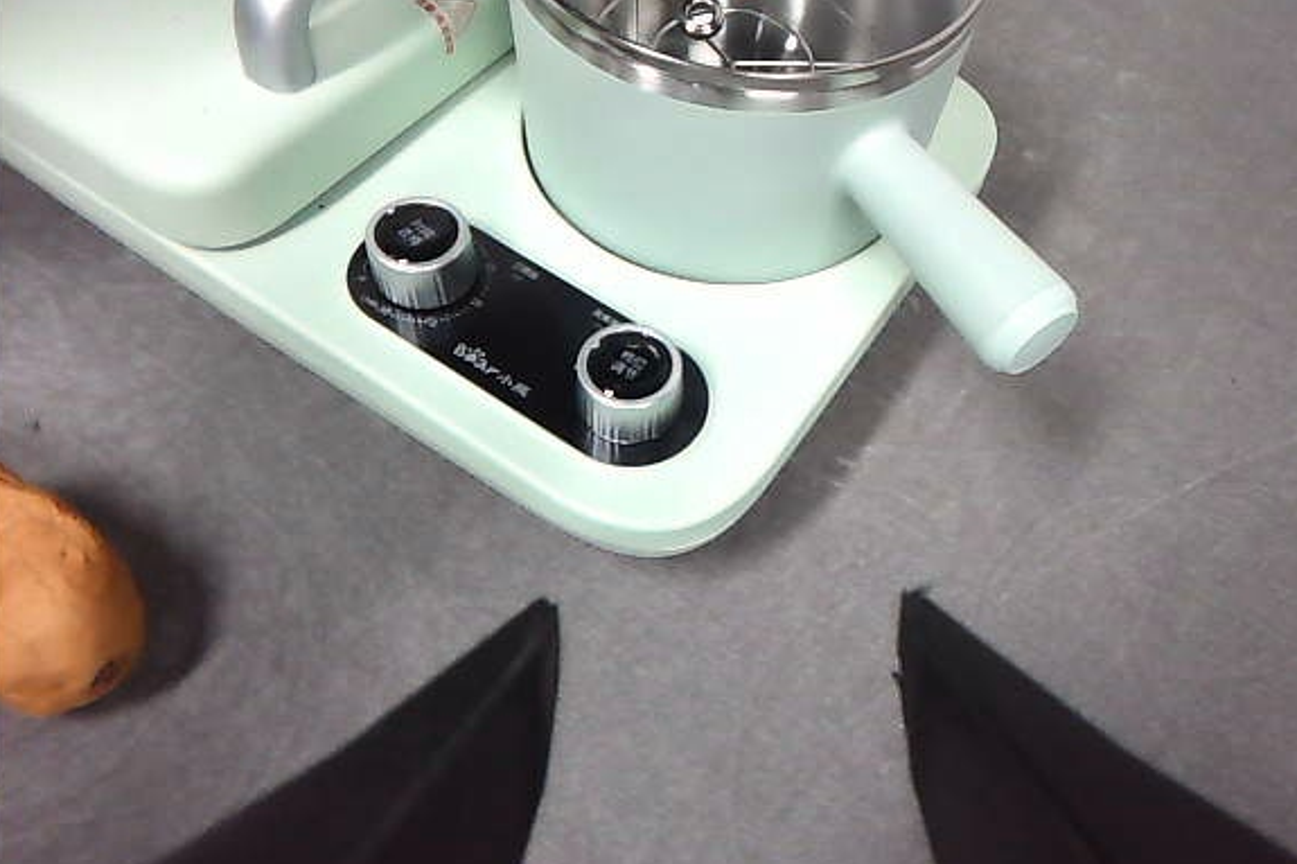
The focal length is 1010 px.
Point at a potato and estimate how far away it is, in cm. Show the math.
Location: (68, 616)
Edge pixels: (67, 506), (67, 709)
Apparent size = 709 - 506 = 203 px
Actual size ≈ 5.9 cm
Depth = focal length * actual size / apparent size = 1010 * 5.9 / 203 = 29.4 cm
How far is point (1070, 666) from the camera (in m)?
0.35
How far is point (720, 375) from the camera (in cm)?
33.8
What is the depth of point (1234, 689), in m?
0.35
